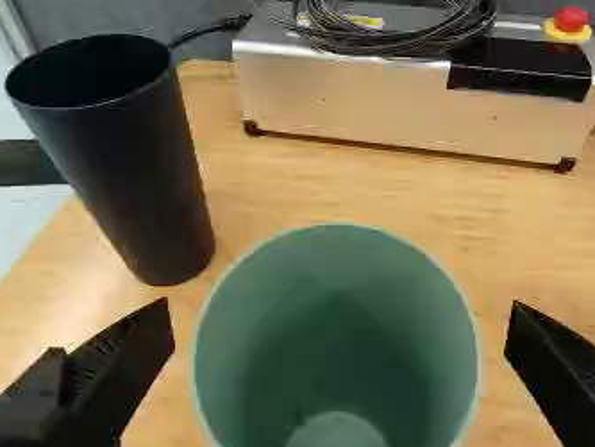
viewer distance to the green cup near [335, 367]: 22.5 cm
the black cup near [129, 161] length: 17.6 cm
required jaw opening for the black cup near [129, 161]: 7.8 cm
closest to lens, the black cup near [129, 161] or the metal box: the black cup
